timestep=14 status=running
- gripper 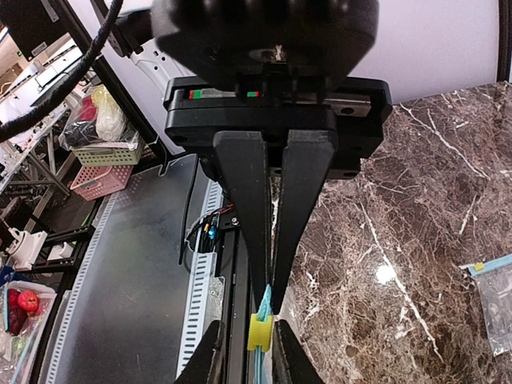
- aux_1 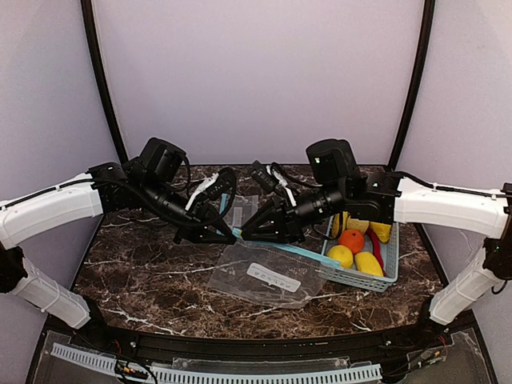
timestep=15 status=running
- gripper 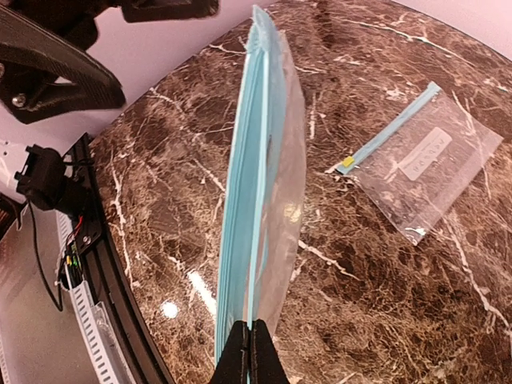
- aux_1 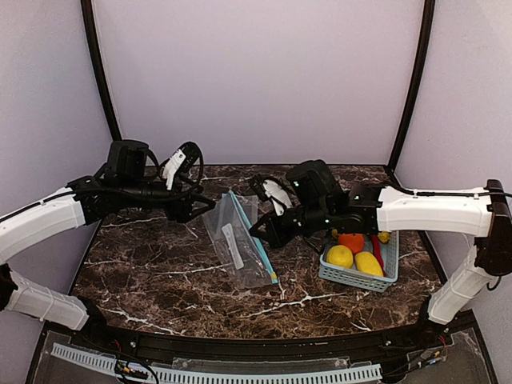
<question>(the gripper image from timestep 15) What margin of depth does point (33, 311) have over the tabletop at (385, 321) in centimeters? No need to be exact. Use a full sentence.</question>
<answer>Seen from the camera, point (33, 311) lies further off than the tabletop at (385, 321) by about 16 cm.</answer>
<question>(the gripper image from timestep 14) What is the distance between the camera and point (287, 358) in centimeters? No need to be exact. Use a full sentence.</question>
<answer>Seen from the camera, point (287, 358) lies at a depth of 7 cm.</answer>
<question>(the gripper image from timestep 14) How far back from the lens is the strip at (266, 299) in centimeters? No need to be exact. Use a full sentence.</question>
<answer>The z-distance from the camera to the strip at (266, 299) is 10 cm.</answer>
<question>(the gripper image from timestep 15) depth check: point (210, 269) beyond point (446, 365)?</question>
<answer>yes</answer>
